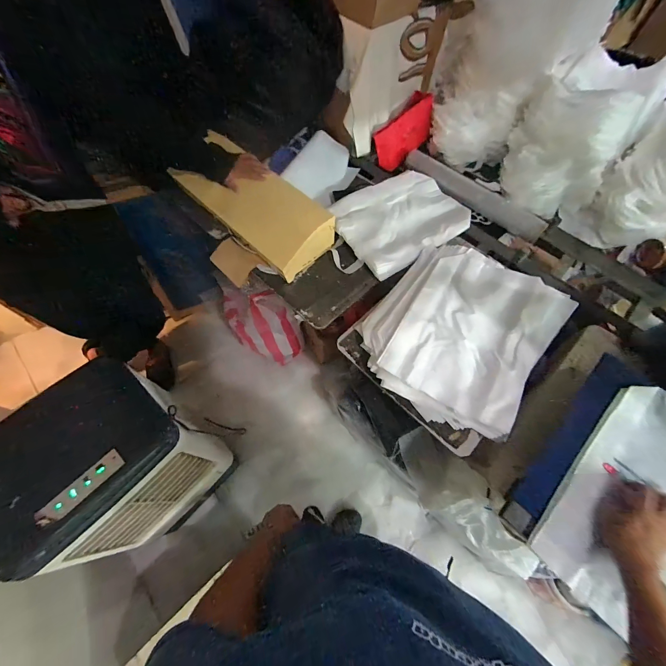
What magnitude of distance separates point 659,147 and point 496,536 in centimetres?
114.3

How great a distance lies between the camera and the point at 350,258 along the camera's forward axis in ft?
2.996

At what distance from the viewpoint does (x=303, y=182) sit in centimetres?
109.8

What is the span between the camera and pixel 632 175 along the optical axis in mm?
906

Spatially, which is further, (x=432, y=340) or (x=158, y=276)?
(x=158, y=276)

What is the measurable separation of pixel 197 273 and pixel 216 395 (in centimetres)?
58.4

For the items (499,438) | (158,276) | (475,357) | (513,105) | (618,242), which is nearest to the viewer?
(499,438)

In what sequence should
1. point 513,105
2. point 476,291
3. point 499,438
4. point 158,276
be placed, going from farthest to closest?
1. point 158,276
2. point 513,105
3. point 476,291
4. point 499,438

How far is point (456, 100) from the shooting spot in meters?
1.145

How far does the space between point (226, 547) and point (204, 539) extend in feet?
0.335

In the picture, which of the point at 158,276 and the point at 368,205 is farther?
the point at 158,276

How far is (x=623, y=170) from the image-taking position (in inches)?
36.03

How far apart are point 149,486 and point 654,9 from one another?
114.45 inches

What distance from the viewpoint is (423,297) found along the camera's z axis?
769 millimetres

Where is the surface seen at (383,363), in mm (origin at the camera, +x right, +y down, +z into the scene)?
(116, 69, 710)

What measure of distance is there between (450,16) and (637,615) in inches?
59.89

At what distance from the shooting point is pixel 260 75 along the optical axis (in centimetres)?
101.4

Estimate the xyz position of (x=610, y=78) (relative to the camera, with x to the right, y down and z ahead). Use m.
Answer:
(1.007, -0.925, 1.127)

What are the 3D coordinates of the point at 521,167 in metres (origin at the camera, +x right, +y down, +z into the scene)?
(0.591, -0.518, 0.971)

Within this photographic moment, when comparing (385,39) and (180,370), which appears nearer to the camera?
(385,39)

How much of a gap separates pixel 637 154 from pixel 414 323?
0.852 metres

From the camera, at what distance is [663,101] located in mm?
984

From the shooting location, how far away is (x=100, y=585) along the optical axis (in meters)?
0.947
